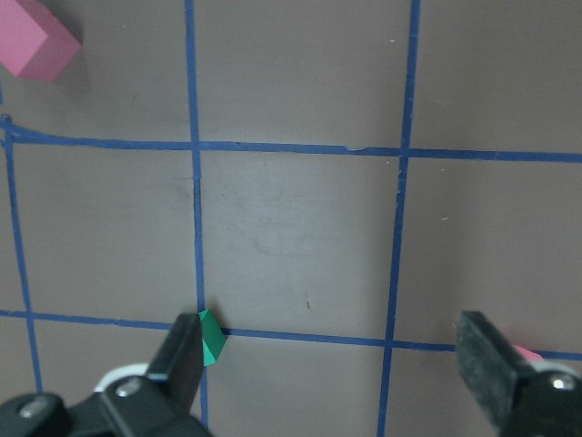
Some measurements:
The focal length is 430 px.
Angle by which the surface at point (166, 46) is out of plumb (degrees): 90
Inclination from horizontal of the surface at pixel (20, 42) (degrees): 2
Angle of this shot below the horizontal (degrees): 74
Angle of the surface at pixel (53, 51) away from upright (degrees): 2
